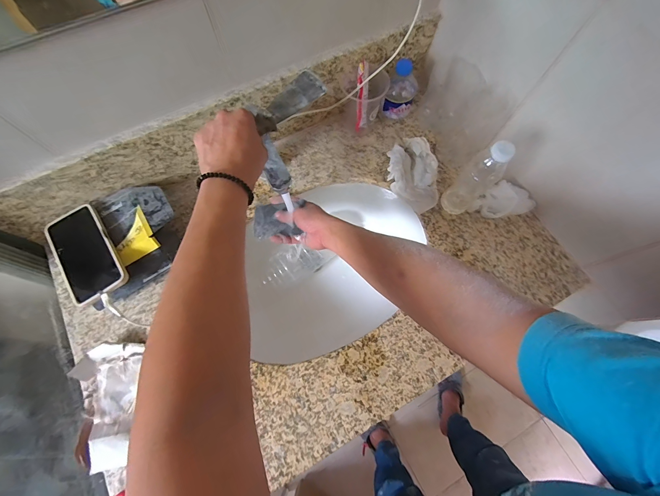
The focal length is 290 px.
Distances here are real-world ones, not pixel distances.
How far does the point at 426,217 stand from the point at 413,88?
290 mm

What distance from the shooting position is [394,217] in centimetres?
70.0

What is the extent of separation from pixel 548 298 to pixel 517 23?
46.9cm

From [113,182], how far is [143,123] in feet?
0.433

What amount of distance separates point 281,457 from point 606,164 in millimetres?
690

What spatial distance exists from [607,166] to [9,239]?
1017 millimetres

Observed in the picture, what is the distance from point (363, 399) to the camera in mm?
485

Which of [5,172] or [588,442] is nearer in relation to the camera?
[588,442]

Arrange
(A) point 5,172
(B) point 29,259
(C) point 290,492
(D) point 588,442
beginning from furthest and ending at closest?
(C) point 290,492
(B) point 29,259
(A) point 5,172
(D) point 588,442

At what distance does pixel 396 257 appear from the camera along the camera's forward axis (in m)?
0.365

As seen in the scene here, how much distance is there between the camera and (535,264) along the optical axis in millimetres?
561

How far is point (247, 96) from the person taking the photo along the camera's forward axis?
0.510 meters

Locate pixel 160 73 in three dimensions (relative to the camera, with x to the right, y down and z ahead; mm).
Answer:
(-255, -262, 432)

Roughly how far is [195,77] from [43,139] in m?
0.239

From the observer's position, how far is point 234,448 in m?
0.188

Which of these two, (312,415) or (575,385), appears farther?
(312,415)

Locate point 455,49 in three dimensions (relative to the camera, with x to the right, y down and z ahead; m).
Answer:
(0.252, -0.397, 0.576)

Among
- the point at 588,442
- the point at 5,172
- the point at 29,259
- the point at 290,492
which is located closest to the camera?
the point at 588,442

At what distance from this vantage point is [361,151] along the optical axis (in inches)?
25.19

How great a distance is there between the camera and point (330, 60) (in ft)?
1.746

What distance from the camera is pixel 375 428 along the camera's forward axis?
1172 mm

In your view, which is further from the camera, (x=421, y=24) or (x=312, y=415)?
(x=421, y=24)

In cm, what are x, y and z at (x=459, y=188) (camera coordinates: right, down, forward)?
(27.5, -12.5, 60.9)
